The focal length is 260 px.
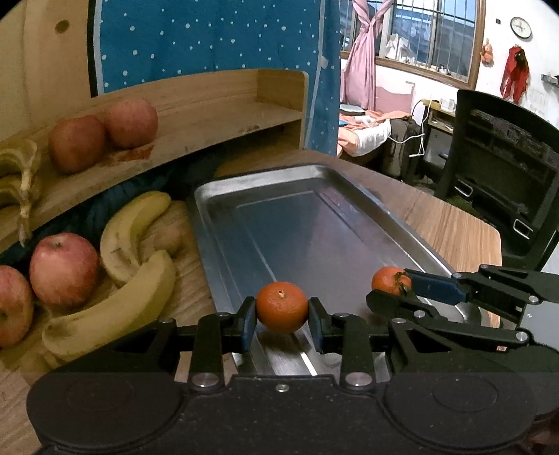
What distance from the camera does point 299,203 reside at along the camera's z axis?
0.30 meters

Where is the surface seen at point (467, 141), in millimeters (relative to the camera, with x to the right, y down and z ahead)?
(579, -308, 616)

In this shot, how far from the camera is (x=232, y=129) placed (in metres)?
0.31

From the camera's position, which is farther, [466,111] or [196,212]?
[466,111]

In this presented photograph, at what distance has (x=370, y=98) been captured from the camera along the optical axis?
211.0 cm

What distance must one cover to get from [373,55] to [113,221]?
2584 mm

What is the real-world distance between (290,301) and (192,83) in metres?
0.36

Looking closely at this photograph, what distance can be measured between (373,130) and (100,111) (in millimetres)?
1849

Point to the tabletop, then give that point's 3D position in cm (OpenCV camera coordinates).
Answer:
(450, 227), at (21.5, -1.7, 28.2)

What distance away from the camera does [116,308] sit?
0.14 metres

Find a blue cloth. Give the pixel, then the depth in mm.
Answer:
(209, 38), 314 mm

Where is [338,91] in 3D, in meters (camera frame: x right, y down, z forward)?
(0.129, -0.342, 0.518)

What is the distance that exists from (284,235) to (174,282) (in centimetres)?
11.5

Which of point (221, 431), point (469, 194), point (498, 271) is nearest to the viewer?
point (221, 431)

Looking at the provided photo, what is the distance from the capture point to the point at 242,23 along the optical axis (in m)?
0.33

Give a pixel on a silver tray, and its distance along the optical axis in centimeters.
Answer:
(224, 224), 26.3 centimeters

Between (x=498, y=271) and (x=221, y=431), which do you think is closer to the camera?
(x=221, y=431)

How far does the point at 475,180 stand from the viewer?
0.66 meters

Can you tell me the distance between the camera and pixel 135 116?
23.0cm

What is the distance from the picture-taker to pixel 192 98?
1.124ft
